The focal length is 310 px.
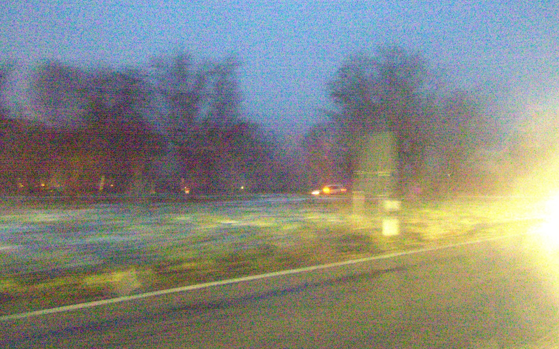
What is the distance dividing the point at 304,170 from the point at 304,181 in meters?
0.86

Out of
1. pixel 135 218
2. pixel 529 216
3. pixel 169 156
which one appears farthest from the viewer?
pixel 169 156

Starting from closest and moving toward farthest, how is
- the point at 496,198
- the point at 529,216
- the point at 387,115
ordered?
1. the point at 529,216
2. the point at 387,115
3. the point at 496,198

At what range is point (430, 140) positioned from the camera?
21.1 meters

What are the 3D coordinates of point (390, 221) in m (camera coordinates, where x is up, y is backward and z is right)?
(-1.08, -7.40, 2.63)

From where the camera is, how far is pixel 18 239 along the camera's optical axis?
21.5ft

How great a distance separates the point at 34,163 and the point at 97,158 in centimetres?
2034

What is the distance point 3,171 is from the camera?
57549 mm

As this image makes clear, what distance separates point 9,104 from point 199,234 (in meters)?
21.4

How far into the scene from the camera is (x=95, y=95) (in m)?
13.1

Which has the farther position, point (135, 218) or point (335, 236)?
point (135, 218)

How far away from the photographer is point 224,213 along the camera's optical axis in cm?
1176

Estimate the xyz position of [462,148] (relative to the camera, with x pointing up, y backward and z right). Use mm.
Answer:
(1825, -22565, 13234)

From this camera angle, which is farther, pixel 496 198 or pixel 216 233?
pixel 496 198

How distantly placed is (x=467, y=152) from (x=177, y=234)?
26.2 m

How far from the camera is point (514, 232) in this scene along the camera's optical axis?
29.3 feet

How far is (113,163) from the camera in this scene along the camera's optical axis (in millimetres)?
23793

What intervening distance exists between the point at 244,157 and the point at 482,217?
28.0m

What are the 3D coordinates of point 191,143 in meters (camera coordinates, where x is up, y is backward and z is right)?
(1.83, -19.59, -5.41)

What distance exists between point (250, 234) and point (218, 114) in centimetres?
1478

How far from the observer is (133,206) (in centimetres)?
1421

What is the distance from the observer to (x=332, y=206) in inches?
598
